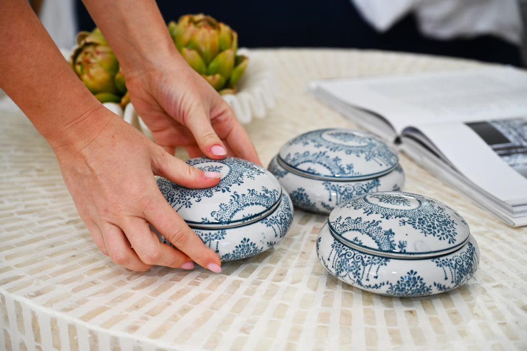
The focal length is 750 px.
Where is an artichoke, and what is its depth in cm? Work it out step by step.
Location: (209, 50)
Endpoints: (180, 17), (236, 81)
Span in the image = √((236 - 180)² + (81 - 17)²) = 85 px
Physical span ≈ 9.7 cm
Distance from the camera = focal length × physical span / span in the image = 750 × 9.7 / 85 = 85.6 cm
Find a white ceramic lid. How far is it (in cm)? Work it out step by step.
Location: (398, 225)
Endpoints: (328, 219), (469, 231)
Span in the image = √((469 - 328)² + (231 - 219)²) = 142 px
Physical span ≈ 10.6 cm
Distance from the camera = focal length × physical span / span in the image = 750 × 10.6 / 142 = 56.0 cm
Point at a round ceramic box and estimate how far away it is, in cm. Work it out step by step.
Location: (398, 245)
Endpoints: (317, 237), (479, 253)
Span in the image = √((479 - 317)² + (253 - 237)²) = 163 px
Physical span ≈ 12.0 cm
Distance from the camera = focal length × physical span / span in the image = 750 × 12.0 / 163 = 55.2 cm
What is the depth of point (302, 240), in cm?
65.6
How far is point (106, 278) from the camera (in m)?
0.585
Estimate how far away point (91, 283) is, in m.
0.576
